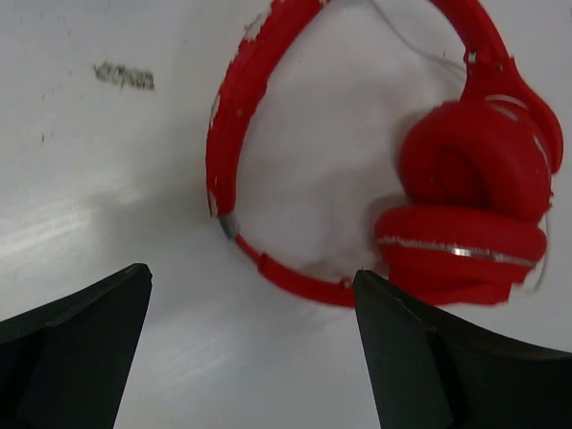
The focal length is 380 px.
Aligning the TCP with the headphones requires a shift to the right.
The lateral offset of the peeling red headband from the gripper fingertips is 1.1 centimetres to the right.
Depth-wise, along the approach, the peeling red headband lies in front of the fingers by 10.1 centimetres.
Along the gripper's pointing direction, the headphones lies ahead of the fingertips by 6.7 centimetres.
